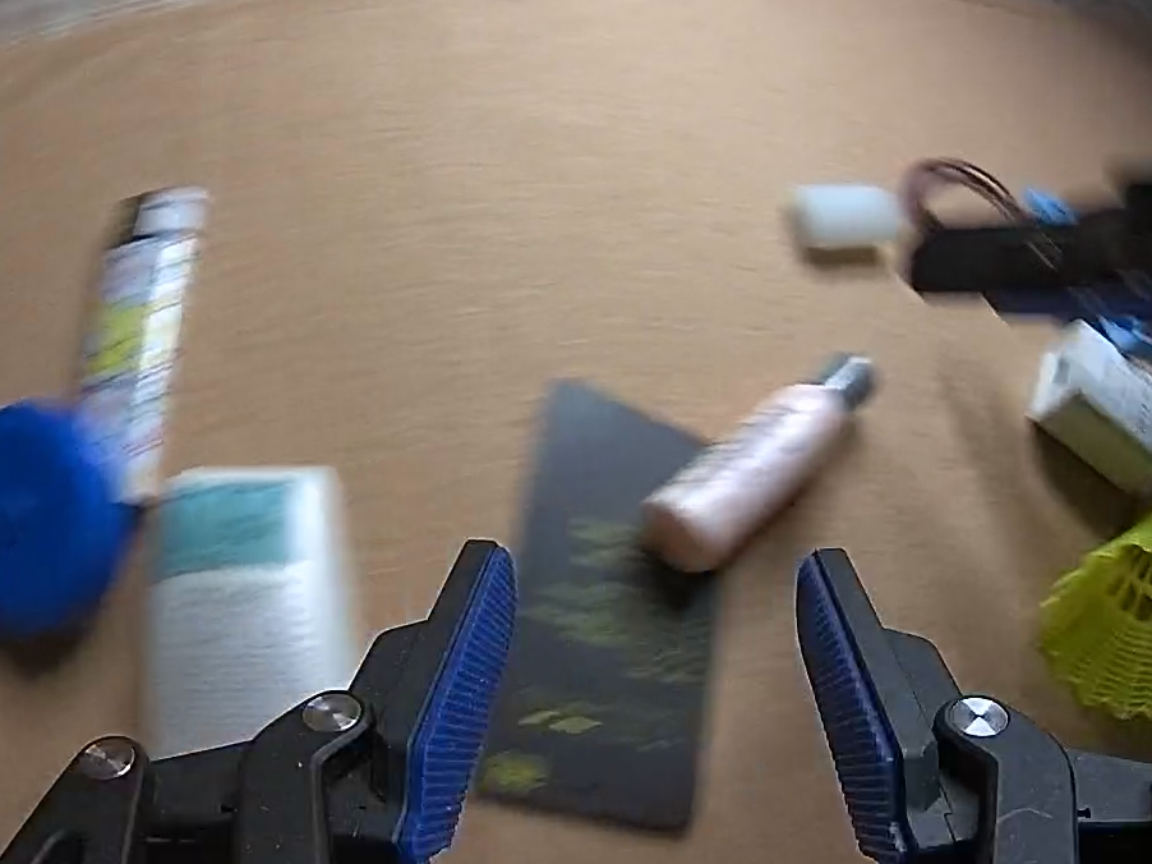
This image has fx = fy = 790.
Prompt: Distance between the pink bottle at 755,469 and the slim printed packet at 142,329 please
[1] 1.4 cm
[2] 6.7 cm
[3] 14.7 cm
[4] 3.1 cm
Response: [3]

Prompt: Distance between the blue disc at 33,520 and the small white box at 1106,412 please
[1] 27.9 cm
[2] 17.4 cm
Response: [1]

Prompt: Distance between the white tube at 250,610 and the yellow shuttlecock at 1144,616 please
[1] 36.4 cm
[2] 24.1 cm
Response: [2]

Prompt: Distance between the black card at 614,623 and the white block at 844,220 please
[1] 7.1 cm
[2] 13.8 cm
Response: [2]

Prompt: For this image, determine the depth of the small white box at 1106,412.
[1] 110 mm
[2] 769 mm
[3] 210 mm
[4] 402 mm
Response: [3]

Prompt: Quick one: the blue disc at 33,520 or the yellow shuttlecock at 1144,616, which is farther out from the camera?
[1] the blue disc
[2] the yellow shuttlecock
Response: [2]

